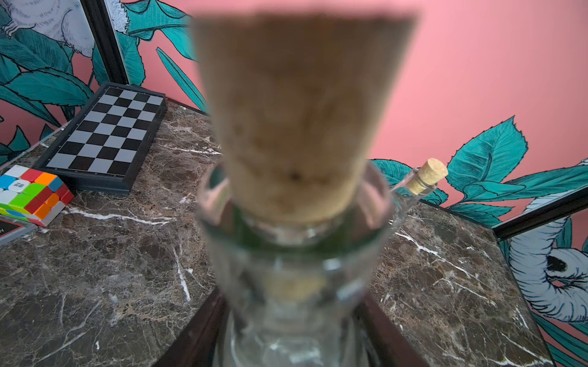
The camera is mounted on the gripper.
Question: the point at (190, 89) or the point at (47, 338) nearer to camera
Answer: The point at (47, 338).

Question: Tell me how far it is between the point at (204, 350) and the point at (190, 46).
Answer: Approximately 56.0 centimetres.

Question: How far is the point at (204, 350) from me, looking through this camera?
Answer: Approximately 6.1 centimetres.

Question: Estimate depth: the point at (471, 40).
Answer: Approximately 37.0 centimetres.

